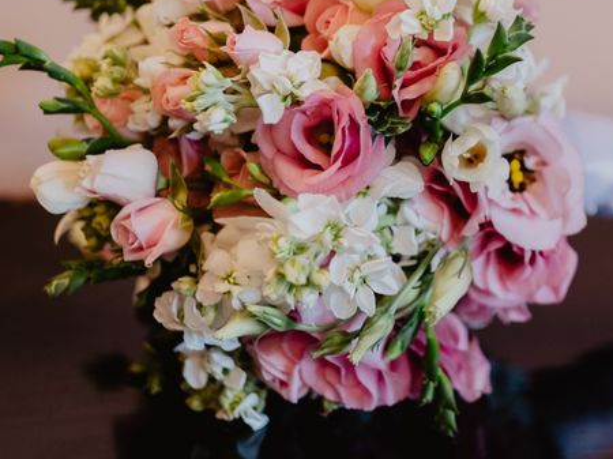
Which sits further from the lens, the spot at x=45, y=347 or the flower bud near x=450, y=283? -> spot at x=45, y=347
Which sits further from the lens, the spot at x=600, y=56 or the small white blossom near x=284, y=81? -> spot at x=600, y=56
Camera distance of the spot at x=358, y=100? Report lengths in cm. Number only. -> 63.5
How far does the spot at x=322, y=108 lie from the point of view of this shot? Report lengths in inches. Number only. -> 25.3
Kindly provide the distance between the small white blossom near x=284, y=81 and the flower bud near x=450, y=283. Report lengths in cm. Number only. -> 12.5
